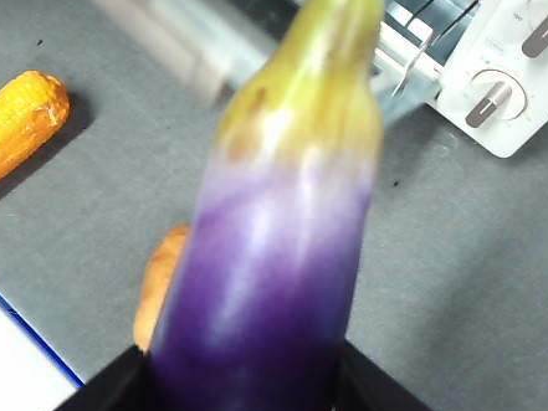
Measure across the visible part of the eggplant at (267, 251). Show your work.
True size: about 3.2 cm
Endpoints: (188, 239), (357, 266)
Size in pixels = sqrt((357 - 188)^2 + (266 - 239)^2) = 171 px
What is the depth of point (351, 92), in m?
0.101
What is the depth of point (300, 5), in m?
0.449
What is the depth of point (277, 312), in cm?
9.5
